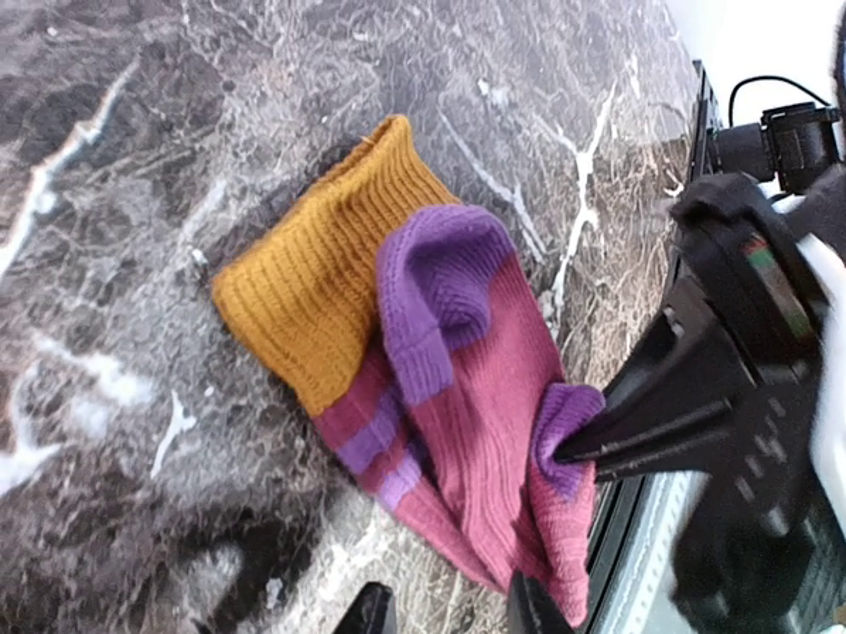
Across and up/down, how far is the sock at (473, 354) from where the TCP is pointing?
Right 0.7 centimetres / up 2.5 centimetres
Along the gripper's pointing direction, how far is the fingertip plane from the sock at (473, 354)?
6.3 centimetres
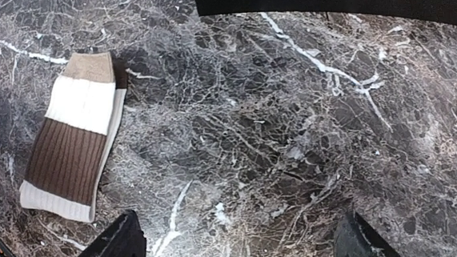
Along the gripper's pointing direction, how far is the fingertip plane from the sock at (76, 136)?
12.4 centimetres
